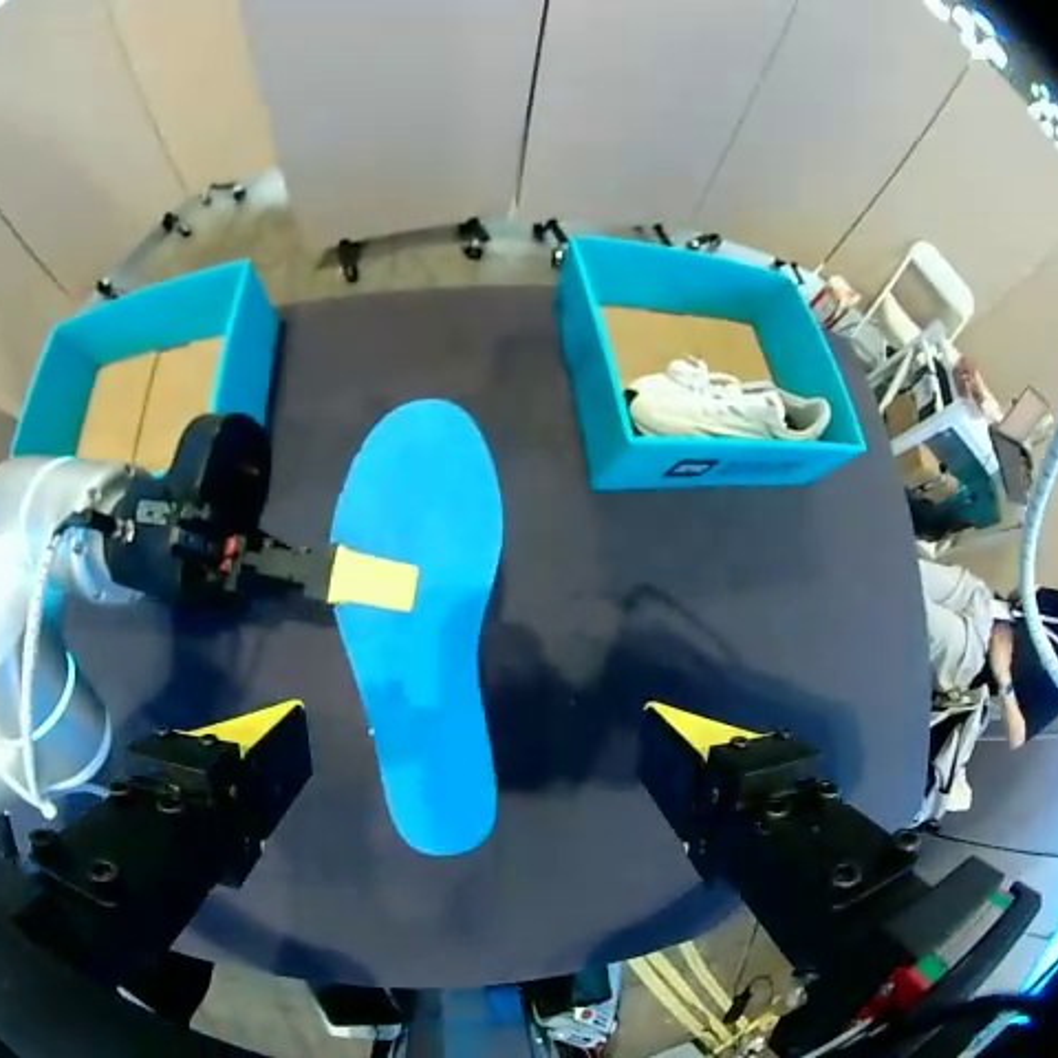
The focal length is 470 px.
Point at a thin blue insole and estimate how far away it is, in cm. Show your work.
Position in the image: (417, 501)
Endpoints: (338, 627), (479, 627)
Size in the image = 479 - 338 = 141 px
Real size ~ 6.9 cm
Distance = focal length * real size / size in the image = 470 * 6.9 / 141 = 23.0 cm
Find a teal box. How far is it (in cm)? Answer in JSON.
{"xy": [624, 274], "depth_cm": 54.6}
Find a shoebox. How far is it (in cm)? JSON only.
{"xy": [177, 351], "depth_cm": 56.7}
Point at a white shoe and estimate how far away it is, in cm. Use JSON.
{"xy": [697, 402], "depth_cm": 49.4}
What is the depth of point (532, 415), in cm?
57.1
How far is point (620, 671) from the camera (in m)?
0.503
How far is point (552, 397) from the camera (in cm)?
57.9
